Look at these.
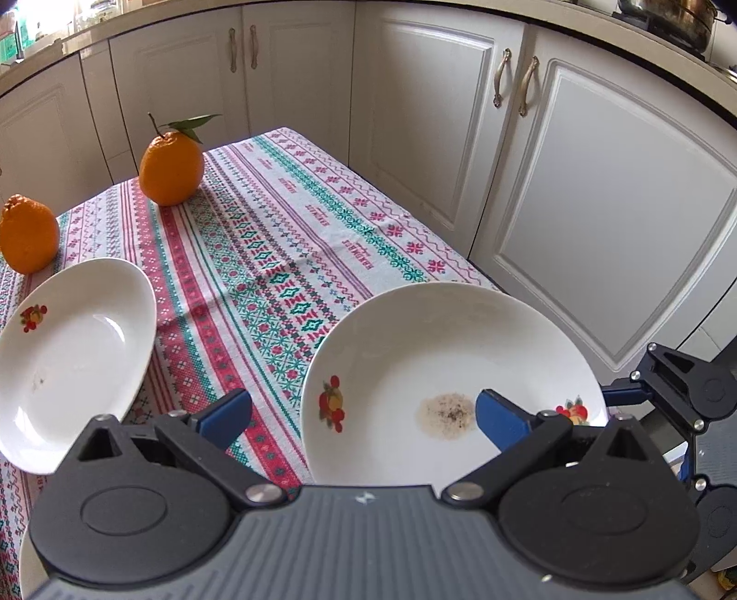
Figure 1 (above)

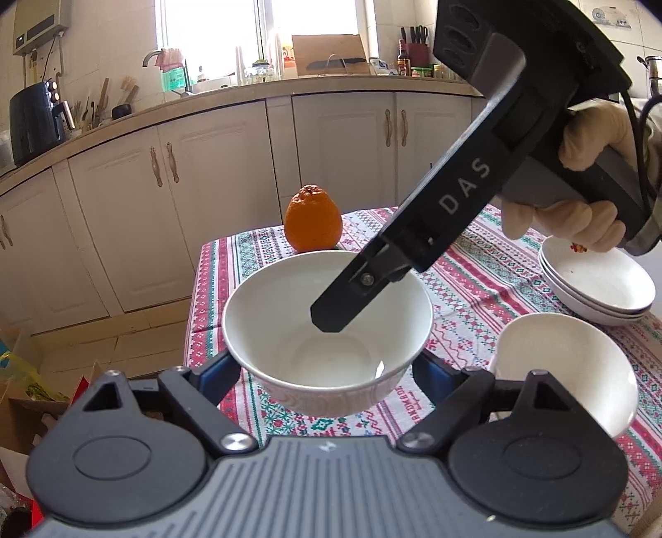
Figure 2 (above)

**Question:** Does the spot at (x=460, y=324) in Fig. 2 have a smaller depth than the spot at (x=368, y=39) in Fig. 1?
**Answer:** Yes

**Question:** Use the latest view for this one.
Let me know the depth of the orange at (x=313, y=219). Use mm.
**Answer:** ~396 mm

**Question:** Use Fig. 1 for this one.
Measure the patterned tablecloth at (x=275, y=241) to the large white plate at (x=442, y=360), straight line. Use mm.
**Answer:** ~182 mm

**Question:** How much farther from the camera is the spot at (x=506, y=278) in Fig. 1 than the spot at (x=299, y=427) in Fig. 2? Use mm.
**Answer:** 654 mm

